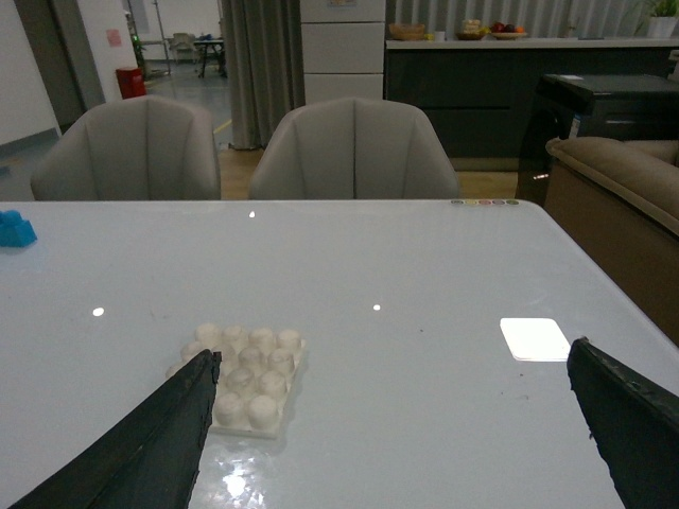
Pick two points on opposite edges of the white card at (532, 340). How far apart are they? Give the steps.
Physical size: about 7.5 cm
Opposite edges: (505, 340), (567, 340)
Apparent size = 567 - 505 = 62 px
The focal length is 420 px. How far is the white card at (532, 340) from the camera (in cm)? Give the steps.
Depth = focal length * physical size / apparent size = 420 * 7.5 / 62 = 50.8 cm
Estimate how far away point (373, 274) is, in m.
0.646
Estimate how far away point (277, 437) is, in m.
0.392
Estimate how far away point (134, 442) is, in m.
0.070
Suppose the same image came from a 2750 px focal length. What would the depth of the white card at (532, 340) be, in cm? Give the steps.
Depth = focal length * physical size / apparent size = 2750 * 7.5 / 62 = 332.7 cm
